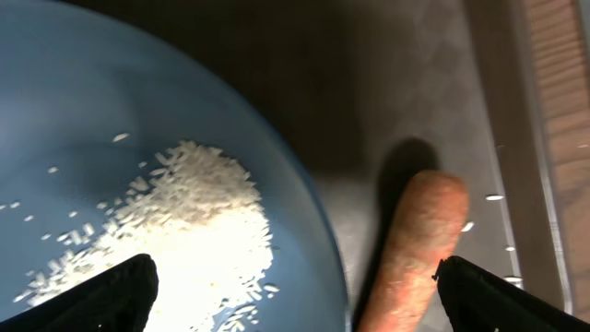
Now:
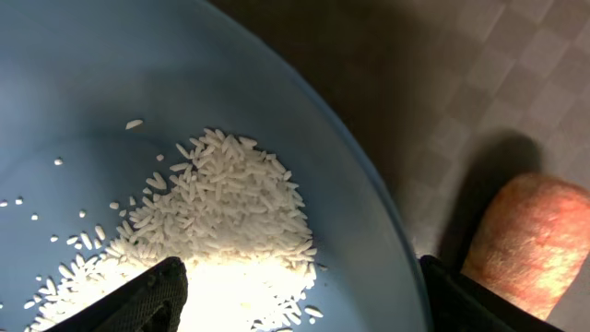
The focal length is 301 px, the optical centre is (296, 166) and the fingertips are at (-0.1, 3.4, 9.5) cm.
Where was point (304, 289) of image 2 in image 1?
[263, 269]
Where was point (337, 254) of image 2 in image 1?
[288, 238]
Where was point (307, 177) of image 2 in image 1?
[263, 179]
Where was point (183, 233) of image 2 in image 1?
[162, 226]
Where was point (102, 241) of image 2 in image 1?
[90, 236]
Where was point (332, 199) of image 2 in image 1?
[283, 195]
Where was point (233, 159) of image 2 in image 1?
[203, 163]
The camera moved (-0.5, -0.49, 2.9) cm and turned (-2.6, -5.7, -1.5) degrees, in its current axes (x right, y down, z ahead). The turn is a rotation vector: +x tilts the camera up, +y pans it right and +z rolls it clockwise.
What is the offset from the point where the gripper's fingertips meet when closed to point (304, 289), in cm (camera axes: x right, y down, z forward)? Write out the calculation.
Match in image 1: (263, 269)
Lens distortion: small
Without the rotation = (263, 269) rotated by (2.6, 5.7, 1.5) degrees = (291, 253)
Shift in y = 253 - 289 = -36 px
Pixels from centre = 253 - 166 = 87 px
Depth = (focal length * move down - pixels from centre * move ahead) / shift = (301 * (-0.49) - 87 * 2.9) / (-36) = (-147.49 - 252.3) / (-36) = -399.79 / (-36) = 11.1 cm
Right of the camera = (x - centre x) * depth / focal length = (304 - 296) * 11.1 / 301 = 0.3 cm
Down from the camera = (y - centre y) * depth / focal length = (289 - 166) * 11.1 / 301 = 4.5 cm
Offset = (right, down, depth) - fingertips = (0.3, 4.5, 11.1) - (-0.1, 3.4, 9.5) = (0.4, 1.1, 1.6) cm
Between the fingers? maybe
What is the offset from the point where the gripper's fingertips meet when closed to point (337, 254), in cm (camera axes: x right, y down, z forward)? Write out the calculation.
Match in image 1: (288, 238)
Lens distortion: small
Without the rotation = (288, 238) rotated by (2.6, 5.7, 1.5) degrees = (316, 224)
Shift in y = 224 - 254 = -30 px
Pixels from centre = 224 - 166 = 58 px
Depth = (focal length * move down - pixels from centre * move ahead) / shift = (301 * (-0.49) - 58 * 2.9) / (-30) = (-147.49 - 168.2) / (-30) = -315.69 / (-30) = 10.5 cm
Right of the camera = (x - centre x) * depth / focal length = (337 - 296) * 10.5 / 301 = 1.4 cm
Down from the camera = (y - centre y) * depth / focal length = (254 - 166) * 10.5 / 301 = 3.1 cm
Offset = (right, down, depth) - fingertips = (1.4, 3.1, 10.5) - (-0.1, 3.4, 9.5) = (1.5, -0.3, 1.0) cm
Between the fingers? maybe
